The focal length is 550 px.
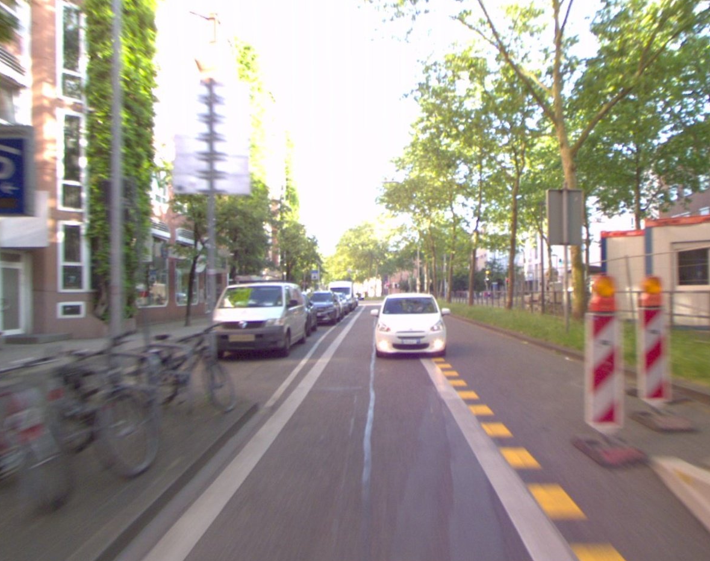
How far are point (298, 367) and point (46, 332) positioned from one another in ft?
32.4

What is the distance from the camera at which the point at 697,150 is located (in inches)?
1261

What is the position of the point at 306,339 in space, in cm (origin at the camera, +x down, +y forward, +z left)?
(185, 1711, 139)

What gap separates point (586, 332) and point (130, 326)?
626 inches

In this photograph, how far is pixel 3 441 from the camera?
3.78 metres

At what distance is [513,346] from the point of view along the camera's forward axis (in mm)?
16183

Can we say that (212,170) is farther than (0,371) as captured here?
No

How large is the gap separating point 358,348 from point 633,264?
851cm

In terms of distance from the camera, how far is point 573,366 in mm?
11168

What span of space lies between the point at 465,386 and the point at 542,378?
1.79 m

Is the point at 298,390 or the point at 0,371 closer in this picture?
the point at 298,390

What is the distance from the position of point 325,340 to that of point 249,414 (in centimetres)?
1155

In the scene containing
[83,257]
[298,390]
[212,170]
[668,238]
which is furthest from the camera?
[83,257]

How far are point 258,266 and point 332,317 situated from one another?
9.22m

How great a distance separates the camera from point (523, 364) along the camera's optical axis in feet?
40.8

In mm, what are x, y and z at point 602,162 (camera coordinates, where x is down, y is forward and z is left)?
(-7083, 32436, -15224)

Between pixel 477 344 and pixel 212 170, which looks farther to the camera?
pixel 477 344

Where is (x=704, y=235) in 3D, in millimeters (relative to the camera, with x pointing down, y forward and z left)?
(-1063, 12490, -8373)

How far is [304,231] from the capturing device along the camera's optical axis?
55.1 m

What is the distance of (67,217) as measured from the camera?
60.2ft

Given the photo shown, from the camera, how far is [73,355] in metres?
14.8

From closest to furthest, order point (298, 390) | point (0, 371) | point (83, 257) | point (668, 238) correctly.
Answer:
point (298, 390), point (0, 371), point (668, 238), point (83, 257)

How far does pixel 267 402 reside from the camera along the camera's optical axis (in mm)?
8602
